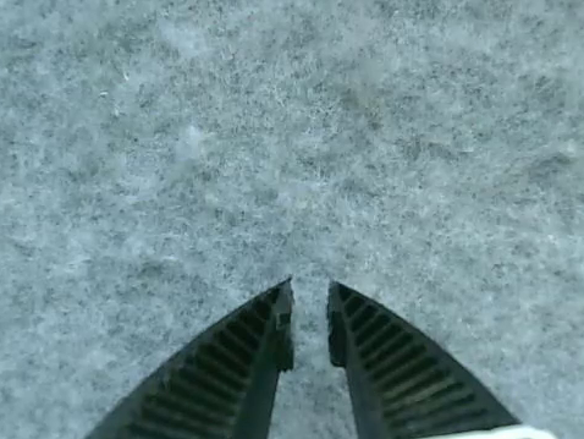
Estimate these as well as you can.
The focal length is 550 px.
lens-to-surface at column 78, row 202 distance - 14.5cm
the surface at column 280, row 103 z-depth - 13.9cm
range to the surface at column 332, row 221 - 13.5cm
the surface at column 117, row 313 camera depth - 14.1cm
point-to-point distance the surface at column 280, row 103–the surface at column 4, row 239 - 8.0cm
camera-to-surface at column 100, row 86 distance - 14.6cm
the surface at column 395, row 302 distance to camera - 13.1cm
